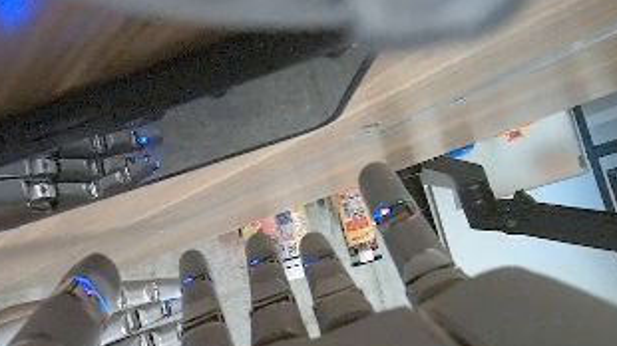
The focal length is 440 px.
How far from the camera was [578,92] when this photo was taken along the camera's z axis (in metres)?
0.43

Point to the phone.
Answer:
[120, 130]

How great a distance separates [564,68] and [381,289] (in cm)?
144.6

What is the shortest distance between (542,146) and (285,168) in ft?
5.36

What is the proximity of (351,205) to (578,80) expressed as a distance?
748mm

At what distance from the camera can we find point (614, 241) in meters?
0.73

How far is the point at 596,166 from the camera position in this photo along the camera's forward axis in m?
1.80

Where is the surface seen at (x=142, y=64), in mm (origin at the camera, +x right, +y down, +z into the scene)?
(-44, -27, 114)

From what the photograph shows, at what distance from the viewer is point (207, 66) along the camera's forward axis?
0.12 metres

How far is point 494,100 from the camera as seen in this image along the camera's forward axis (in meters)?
0.34

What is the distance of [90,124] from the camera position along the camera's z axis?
0.11 meters

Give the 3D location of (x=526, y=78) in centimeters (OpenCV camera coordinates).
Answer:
(11.6, -4.6, 30.4)

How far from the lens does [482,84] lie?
0.28 m

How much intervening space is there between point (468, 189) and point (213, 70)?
2.403 feet

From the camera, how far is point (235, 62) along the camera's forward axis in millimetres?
119
